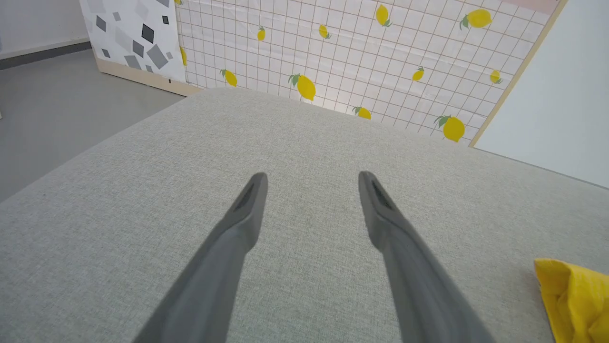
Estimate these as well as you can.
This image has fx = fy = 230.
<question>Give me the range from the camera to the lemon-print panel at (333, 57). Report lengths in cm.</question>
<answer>85.7</answer>
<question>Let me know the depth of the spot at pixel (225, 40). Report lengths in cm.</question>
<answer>93.0</answer>
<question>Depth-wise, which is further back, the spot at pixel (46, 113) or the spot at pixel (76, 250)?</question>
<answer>spot at pixel (46, 113)</answer>
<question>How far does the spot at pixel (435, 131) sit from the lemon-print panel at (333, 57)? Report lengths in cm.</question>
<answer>48.6</answer>
